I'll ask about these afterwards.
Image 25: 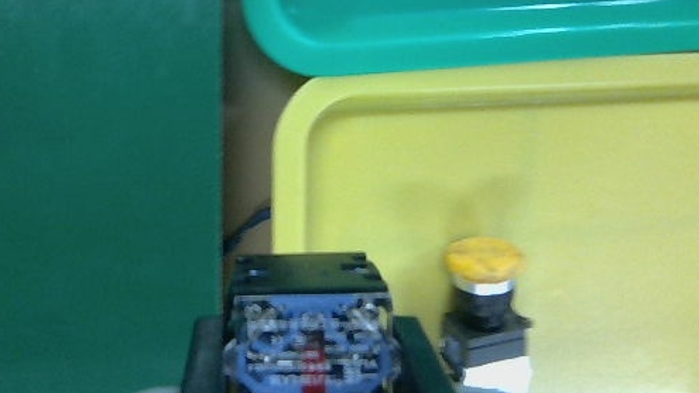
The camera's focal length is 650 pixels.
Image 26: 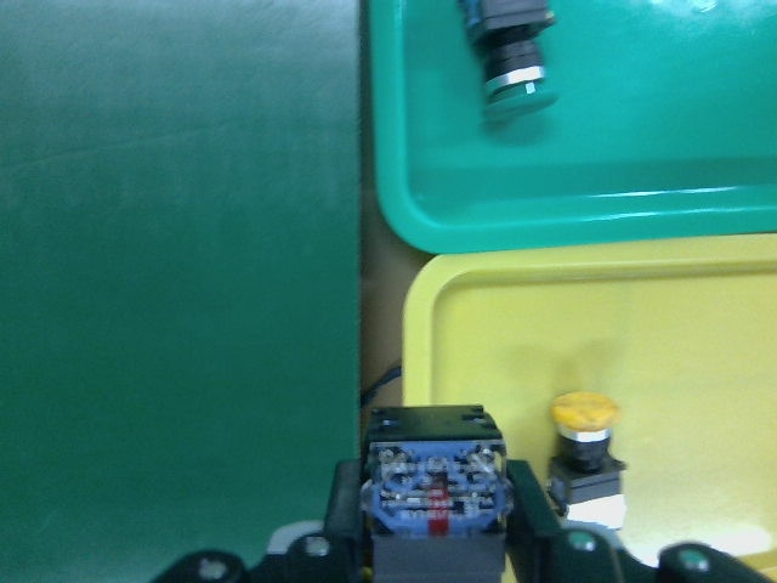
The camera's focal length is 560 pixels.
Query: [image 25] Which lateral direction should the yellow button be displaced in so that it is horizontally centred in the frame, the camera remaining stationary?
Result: left
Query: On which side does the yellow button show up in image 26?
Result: right
